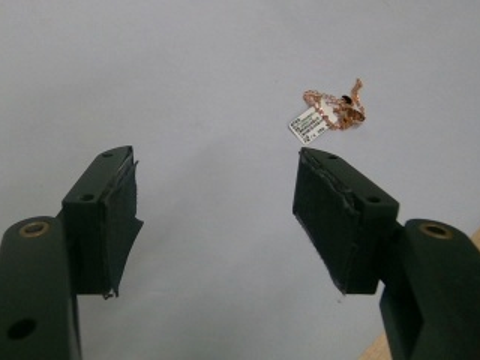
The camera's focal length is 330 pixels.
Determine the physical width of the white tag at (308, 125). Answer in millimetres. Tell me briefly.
14 mm or so.
